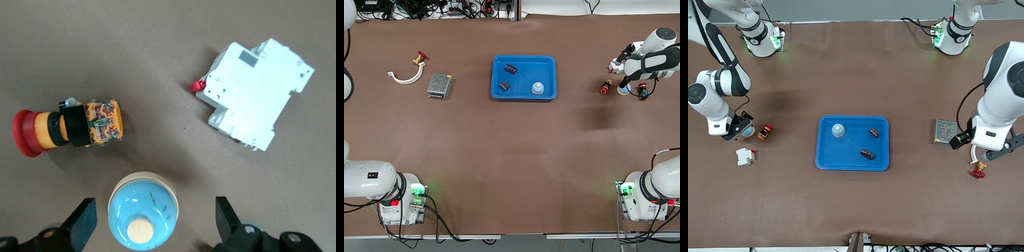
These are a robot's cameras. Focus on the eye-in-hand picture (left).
to point at the white circuit breaker @ [256, 92] how must the gripper move in left right and up down
Measure in centimeters.
right by 7.6 cm, up by 8.6 cm
I need to line up with the red-and-orange push button @ [65, 127]. How far sideways, in centimeters?
left by 6.7 cm
Tell the distance of the fingers tips to the bell @ [142, 215]. Measure in centimeters.
approximately 1.5 cm
